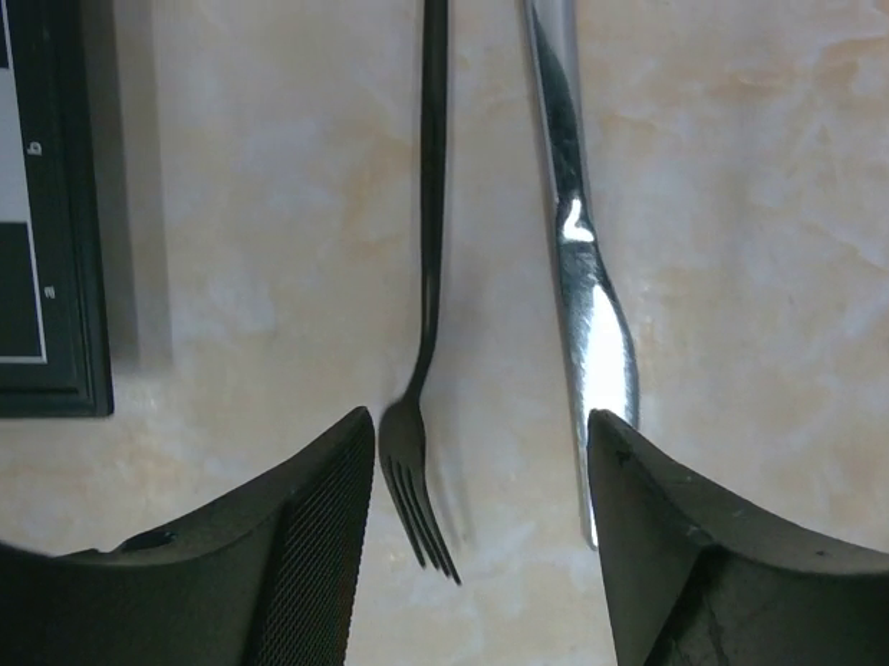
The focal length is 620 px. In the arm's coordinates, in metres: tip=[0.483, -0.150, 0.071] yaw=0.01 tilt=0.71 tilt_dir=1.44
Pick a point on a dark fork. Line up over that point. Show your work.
Dark fork: at (401, 427)
Spot straight below the gripper: (461, 380)
Gap right in the picture: about -0.019 m
Gap up in the picture: about -0.015 m
Picture right, in the arm's axes = (cos(yaw), sin(yaw)) = (cos(0.01), sin(0.01)) = (1.000, 0.010)
Picture up, in the arm's axes = (-sin(yaw), cos(yaw)) = (-0.010, 1.000)
Move = gap right * picture right + gap up * picture up = -0.019 * (1.000, 0.010) + (-0.015) * (-0.010, 1.000) = (-0.019, -0.015) m
New position = tip + move = (0.483, -0.150) + (-0.019, -0.015) = (0.464, -0.165) m
Length of the move = sqrt((-0.019)^2 + (-0.015)^2) = 0.024 m
Lined up before moving (within 0.02 m)? 0.024 >= 0.02, so no
